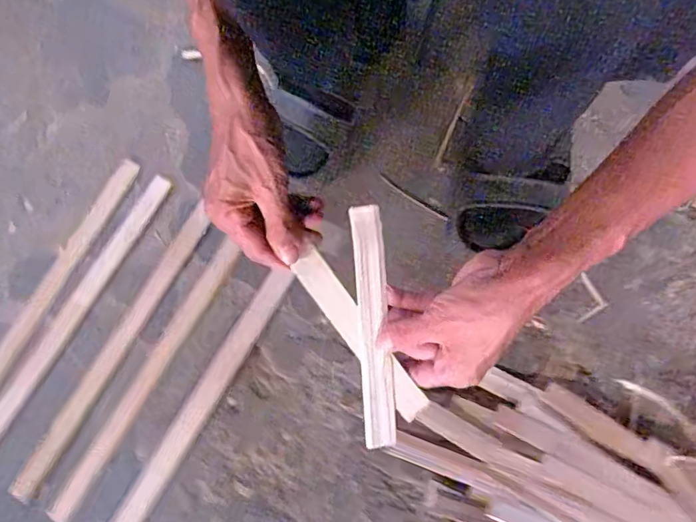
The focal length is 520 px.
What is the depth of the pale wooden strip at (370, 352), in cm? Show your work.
Edges: (364, 205), (382, 448)
Real span: about 19.0 cm
Span in pixels = sqrt((382 - 364)^2 + (448 - 205)^2) = 244 px
Distance = focal length * real span / span in pixels = 520 * 19.0 / 244 = 40.5 cm
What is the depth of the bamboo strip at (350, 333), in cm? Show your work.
Edges: (301, 257), (417, 412)
Real span: about 15.3 cm
Span in pixels = sqrt((417 - 301)^2 + (412 - 257)^2) = 194 px
Distance = focal length * real span / span in pixels = 520 * 15.3 / 194 = 41.0 cm
